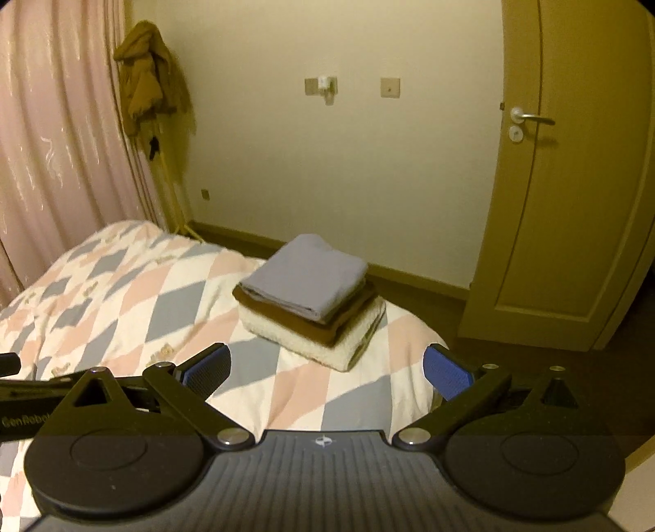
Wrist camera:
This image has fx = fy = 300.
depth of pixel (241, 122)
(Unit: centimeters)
164.1 cm

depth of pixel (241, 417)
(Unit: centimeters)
51.2 cm

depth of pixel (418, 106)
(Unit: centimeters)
116.4 cm

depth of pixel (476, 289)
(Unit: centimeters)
119.4 cm

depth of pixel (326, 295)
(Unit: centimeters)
56.7 cm

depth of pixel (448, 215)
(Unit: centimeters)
140.0 cm

